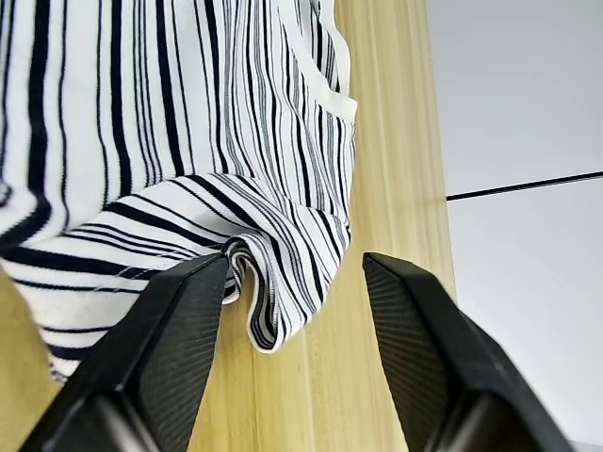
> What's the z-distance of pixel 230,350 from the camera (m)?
0.12 m.
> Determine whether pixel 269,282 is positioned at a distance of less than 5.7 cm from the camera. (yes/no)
No.
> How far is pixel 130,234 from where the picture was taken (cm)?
9 cm.
